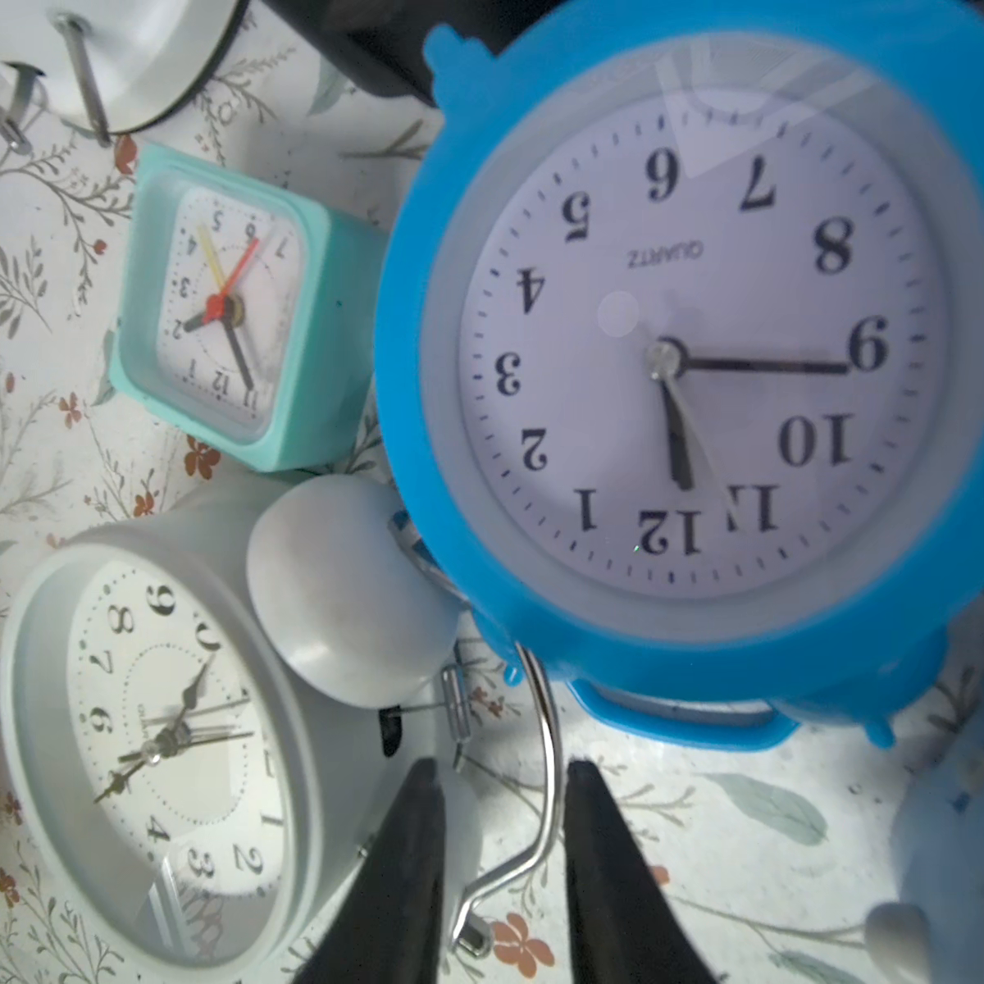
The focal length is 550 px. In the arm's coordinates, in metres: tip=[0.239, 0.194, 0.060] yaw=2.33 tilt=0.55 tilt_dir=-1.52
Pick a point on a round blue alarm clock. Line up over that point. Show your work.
Round blue alarm clock: pixel (703, 342)
Going straight down, the gripper lands at: (555, 725)
Error right in the image ≈ 0.029 m
Error up in the image ≈ 0.072 m
Image right, in the arm's axes = (cos(yaw), sin(yaw)) = (cos(2.33), sin(2.33)) = (-0.688, 0.725)
Image up, in the arm's axes = (-sin(yaw), cos(yaw)) = (-0.725, -0.688)
Move = error right · image right + error up · image up = 0.029 · (-0.688, 0.725) + 0.072 · (-0.725, -0.688) = (-0.072, -0.029) m
Goal = tip + move = (0.239, 0.194) + (-0.072, -0.029) = (0.167, 0.165) m
Length of the move = √((-0.072)² + (-0.029)²) = 0.078 m
Lined up to begin with (within 0.02 m)? 0.078 ≥ 0.02, so no
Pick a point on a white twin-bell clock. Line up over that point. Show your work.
White twin-bell clock: pixel (166, 749)
Going straight down, the gripper lands at: (555, 725)
Error right in the image ≈ -0.094 m
Error up in the image ≈ -0.017 m
Image right, in the arm's axes = (cos(yaw), sin(yaw)) = (cos(2.33), sin(2.33)) = (-0.688, 0.725)
Image up, in the arm's axes = (-sin(yaw), cos(yaw)) = (-0.725, -0.688)
Move = error right · image right + error up · image up = -0.094 · (-0.688, 0.725) + (-0.017) · (-0.725, -0.688) = (0.077, -0.056) m
Goal = tip + move = (0.239, 0.194) + (0.077, -0.056) = (0.316, 0.138) m
Length of the move = √(0.077² + (-0.056)²) = 0.095 m
Lined up to begin with (within 0.02 m)? 0.095 ≥ 0.02, so no
